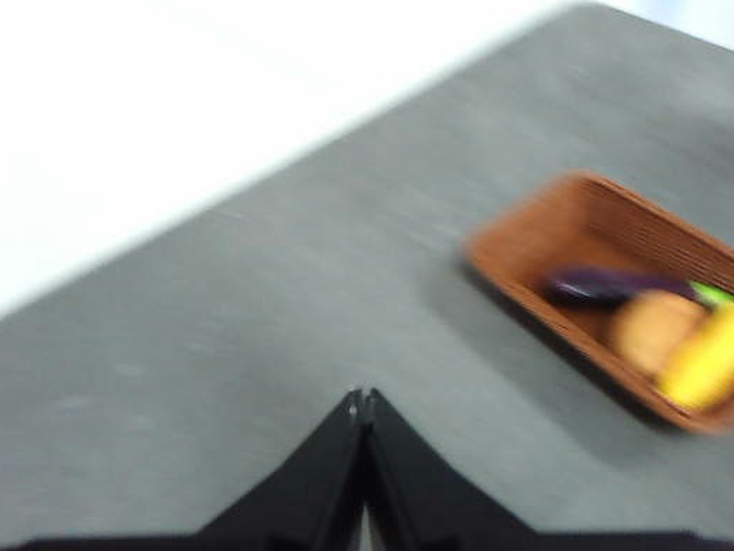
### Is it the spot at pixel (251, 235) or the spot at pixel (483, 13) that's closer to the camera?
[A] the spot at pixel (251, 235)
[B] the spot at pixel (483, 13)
[A]

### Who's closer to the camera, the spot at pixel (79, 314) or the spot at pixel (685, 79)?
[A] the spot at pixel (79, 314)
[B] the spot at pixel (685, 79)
[A]

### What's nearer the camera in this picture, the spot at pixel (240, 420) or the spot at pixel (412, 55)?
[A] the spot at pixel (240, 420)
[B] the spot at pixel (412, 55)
[A]

